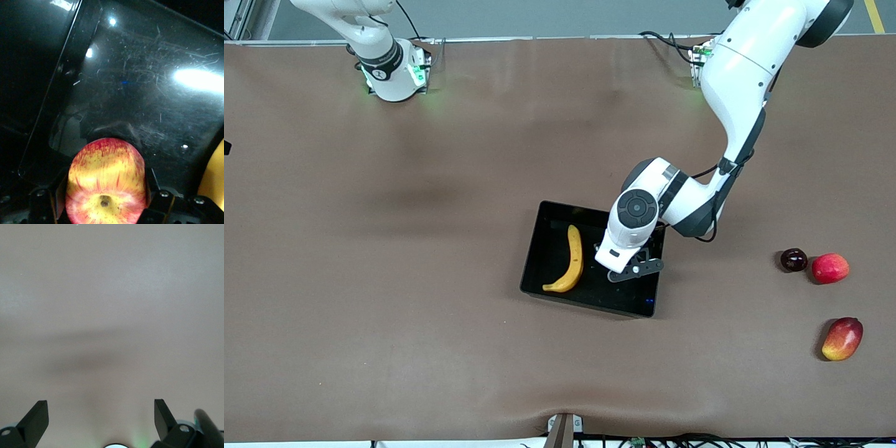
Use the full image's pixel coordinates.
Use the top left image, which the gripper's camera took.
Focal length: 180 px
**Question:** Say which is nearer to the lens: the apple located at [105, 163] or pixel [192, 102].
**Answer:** The apple located at [105, 163]

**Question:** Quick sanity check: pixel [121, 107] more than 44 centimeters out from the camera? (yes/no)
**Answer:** No

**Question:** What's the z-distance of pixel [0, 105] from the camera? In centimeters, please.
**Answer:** 18.8 centimeters

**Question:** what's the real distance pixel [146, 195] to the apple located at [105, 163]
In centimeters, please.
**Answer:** 4.0 centimeters

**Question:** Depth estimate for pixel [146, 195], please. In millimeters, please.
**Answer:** 136 millimeters

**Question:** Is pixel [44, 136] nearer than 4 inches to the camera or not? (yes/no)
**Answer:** No

